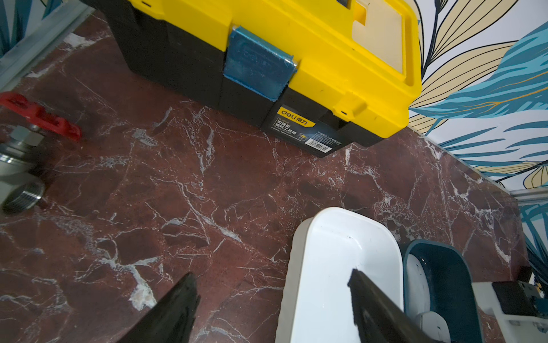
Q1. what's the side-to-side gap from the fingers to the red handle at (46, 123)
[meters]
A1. left 0.218 m

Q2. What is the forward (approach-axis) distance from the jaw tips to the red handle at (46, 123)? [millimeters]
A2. 121 mm

